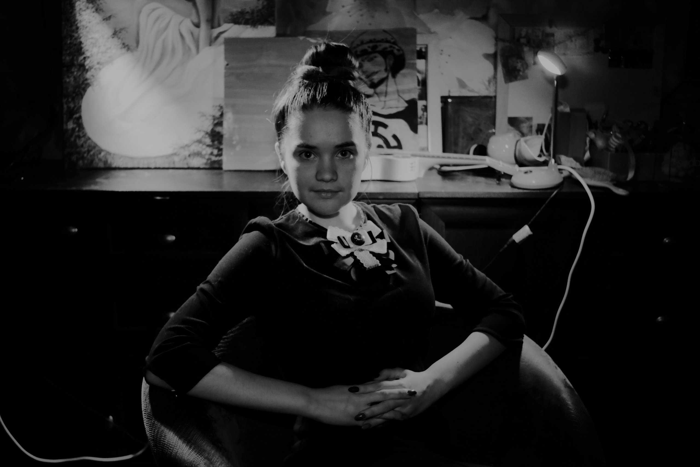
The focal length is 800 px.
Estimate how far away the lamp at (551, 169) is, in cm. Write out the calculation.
Edge pixels: (556, 54), (528, 189)
Real span ≈ 33.9 cm
Apparent span = √((556 - 528)² + (189 - 54)²) = 138 px
Depth = focal length · real span / apparent span = 800 · 33.9 / 138 = 196.5 cm
